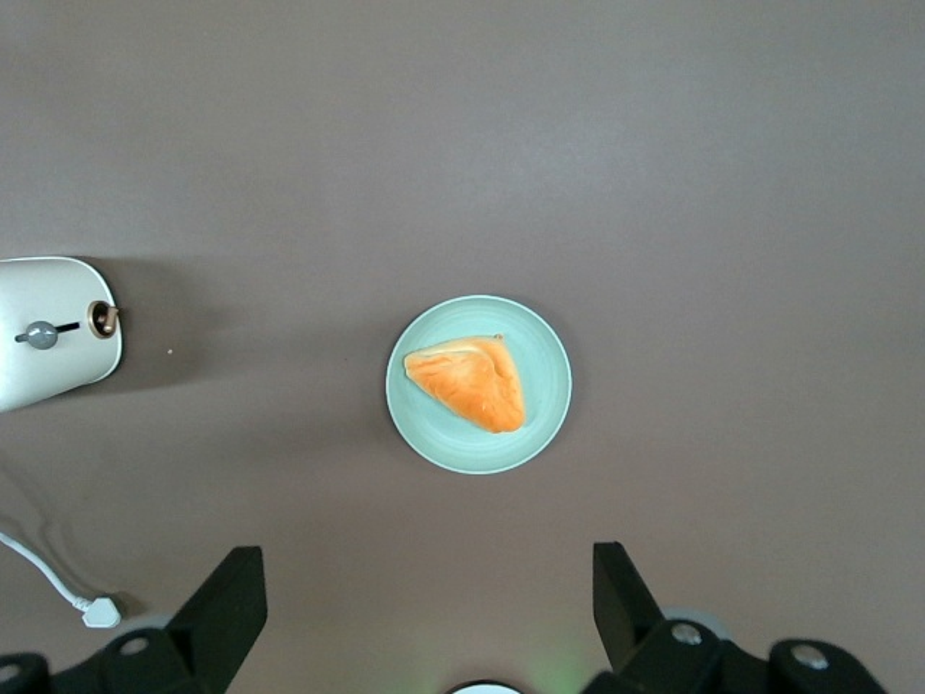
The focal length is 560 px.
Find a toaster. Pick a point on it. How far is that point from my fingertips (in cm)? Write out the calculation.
Where the fingertips would meet: at (434, 539), depth ~ 15.5 cm
Toaster: at (57, 313), depth ~ 50.6 cm
Forward = object depth - fingertip depth = 50.6 - 15.5 = 35.1 cm
Right of the fingertips ~ -36.8 cm
Down from the fingertips ~ -8.5 cm
Total distance = sqrt(forward**2 + right**2 + down**2) = sqrt(35.1**2 + (-36.8)**2 + (-8.5)**2) = 51.6 cm
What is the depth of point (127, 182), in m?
0.58
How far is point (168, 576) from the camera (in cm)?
66.8
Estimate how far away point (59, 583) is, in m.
0.66
